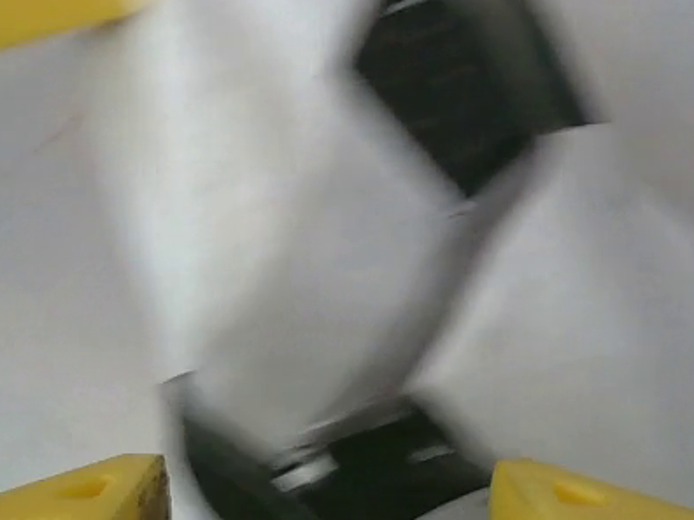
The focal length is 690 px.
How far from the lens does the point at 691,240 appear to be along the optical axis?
345 millimetres

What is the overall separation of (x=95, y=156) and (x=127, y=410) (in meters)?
0.184

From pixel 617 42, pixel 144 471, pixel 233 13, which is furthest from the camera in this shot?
pixel 617 42

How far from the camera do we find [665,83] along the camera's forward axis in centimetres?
39.7

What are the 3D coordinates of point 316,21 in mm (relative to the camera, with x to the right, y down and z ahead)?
(-5, -40, 114)

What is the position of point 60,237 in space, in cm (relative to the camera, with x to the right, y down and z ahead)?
(-17.7, -1.4, 41.9)

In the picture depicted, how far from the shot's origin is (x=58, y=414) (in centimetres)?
35.5

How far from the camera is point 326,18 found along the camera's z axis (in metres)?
0.114

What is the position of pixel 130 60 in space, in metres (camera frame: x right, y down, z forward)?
(-0.035, -0.033, 0.110)

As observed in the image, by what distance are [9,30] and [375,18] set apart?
5.7 centimetres

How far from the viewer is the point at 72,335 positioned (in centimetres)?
37.9

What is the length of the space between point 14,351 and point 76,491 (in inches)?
13.39

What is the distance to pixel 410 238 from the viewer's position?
125mm

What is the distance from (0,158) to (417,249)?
42.9cm

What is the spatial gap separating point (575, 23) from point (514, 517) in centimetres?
40.9

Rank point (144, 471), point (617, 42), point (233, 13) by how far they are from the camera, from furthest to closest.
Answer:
point (617, 42)
point (233, 13)
point (144, 471)

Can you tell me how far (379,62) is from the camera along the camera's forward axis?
0.116 meters

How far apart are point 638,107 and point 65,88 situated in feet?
1.262

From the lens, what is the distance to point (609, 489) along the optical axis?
82 millimetres

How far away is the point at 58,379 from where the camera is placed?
0.366 metres

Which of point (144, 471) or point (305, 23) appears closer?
point (144, 471)

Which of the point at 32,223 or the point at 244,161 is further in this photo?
the point at 32,223
